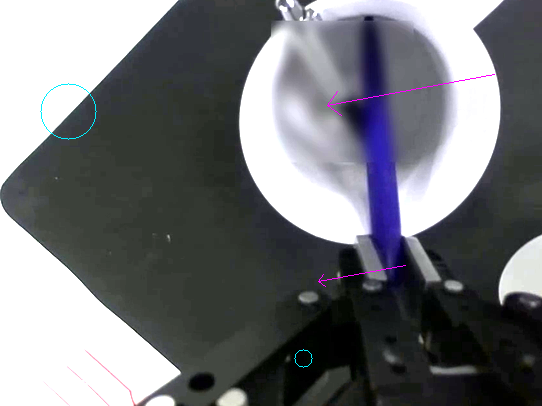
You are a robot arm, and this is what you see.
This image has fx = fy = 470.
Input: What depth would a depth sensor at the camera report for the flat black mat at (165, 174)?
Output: Its depth is about 29.1 cm.
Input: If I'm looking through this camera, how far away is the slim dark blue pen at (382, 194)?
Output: Maybe 17.1 cm.
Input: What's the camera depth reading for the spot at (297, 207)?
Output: 18.3 cm or so.
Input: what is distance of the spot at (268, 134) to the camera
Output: Somewhere near 20.1 cm.
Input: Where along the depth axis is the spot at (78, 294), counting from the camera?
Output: 33.7 cm from the camera.
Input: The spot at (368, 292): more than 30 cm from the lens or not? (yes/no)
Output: no
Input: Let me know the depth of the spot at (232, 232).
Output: 30.0 cm, roughly.
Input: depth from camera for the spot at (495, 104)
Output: Around 14.3 cm.
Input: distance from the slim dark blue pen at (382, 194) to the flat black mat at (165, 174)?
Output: Estimated: 16.0 cm.
